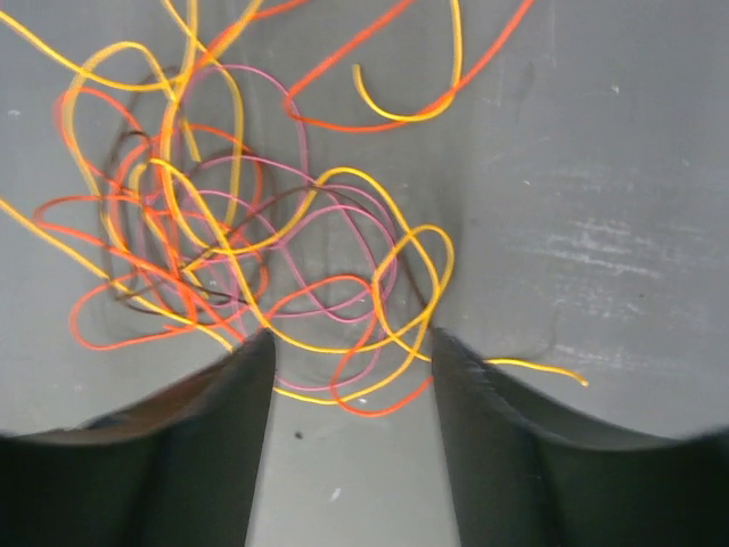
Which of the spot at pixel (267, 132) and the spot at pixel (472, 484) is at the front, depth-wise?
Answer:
The spot at pixel (472, 484)
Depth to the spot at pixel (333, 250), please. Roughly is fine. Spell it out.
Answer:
Twenty-four centimetres
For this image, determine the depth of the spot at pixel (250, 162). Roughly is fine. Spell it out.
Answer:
Twenty-four centimetres
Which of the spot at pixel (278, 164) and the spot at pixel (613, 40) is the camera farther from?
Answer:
The spot at pixel (278, 164)
